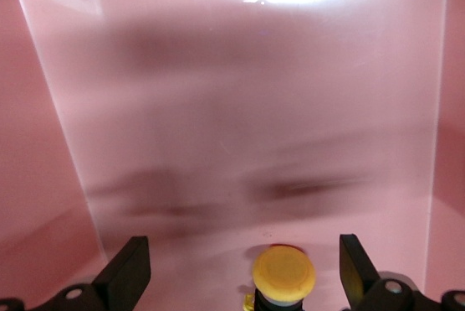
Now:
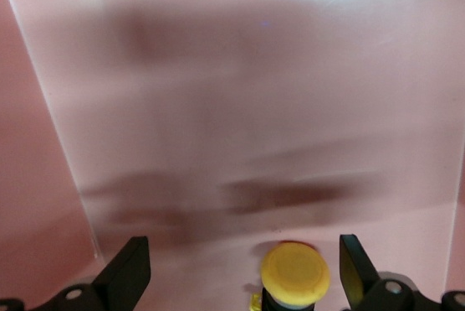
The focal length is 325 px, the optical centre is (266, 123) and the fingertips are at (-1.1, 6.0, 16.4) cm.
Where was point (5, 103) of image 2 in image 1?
[20, 110]
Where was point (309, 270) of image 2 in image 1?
[297, 270]
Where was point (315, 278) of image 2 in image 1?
[302, 277]
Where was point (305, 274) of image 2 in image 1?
[293, 273]
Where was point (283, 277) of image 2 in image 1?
[273, 276]
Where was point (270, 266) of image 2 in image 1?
[261, 268]
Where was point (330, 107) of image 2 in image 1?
[318, 111]
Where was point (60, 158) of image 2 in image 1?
[68, 159]
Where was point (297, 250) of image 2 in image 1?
[285, 252]
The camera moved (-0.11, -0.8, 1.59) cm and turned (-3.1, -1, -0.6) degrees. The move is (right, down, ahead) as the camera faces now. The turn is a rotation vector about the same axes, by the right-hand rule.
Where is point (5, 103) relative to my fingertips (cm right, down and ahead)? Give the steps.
Same point in image 1: (20, 110)
Lens distortion: small
Corrected for the turn = (20, 110) rotated by (3.1, 1, 0.6) degrees = (28, 90)
Parallax in x = 28 − 5 = 23 px
Pixels from centre = 28 − 266 = -238 px
Depth = (focal length × move right − pixels from centre × move ahead) ÷ parallax = (325 × (-0.11) − (-238) × 1.59) ÷ 23 = (-35.75 − (-378.42)) ÷ 23 = 342.67 ÷ 23 = 14.9 cm
Right of the camera = (x − centre x) × depth ÷ focal length = (5 − 266) × 14.9 ÷ 325 = -12.0 cm
Down from the camera = (y − centre y) × depth ÷ focal length = (103 − 123) × 14.9 ÷ 325 = -0.9 cm
From the fingertips = (right, down, depth) − fingertips = (-12.0, -0.9, 14.9) − (-1.1, 6.0, 16.4) = (-10.9, -6.9, -1.5) cm
Between the fingers? no
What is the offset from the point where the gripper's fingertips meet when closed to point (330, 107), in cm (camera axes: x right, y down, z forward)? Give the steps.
Same point in image 1: (318, 111)
Lens distortion: small
Corrected for the turn = (318, 111) rotated by (3.1, 1, 0.6) degrees = (324, 94)
Parallax in y = 94 − 107 = -13 px
Pixels from centre = 94 − 123 = -29 px
Depth = (focal length × move down − pixels from centre × move ahead) ÷ parallax = (325 × (-0.8) − (-29) × 1.59) ÷ (-13) = (-260 − (-46.11)) ÷ (-13) = -213.89 ÷ (-13) = 16.5 cm
Right of the camera = (x − centre x) × depth ÷ focal length = (330 − 266) × 16.5 ÷ 325 = 3.2 cm
Down from the camera = (y − centre y) × depth ÷ focal length = (107 − 123) × 16.5 ÷ 325 = -0.8 cm
From the fingertips = (right, down, depth) − fingertips = (3.2, -0.8, 16.5) − (-1.1, 6.0, 16.4) = (4.3, -6.8, 0.1) cm
Between the fingers? no
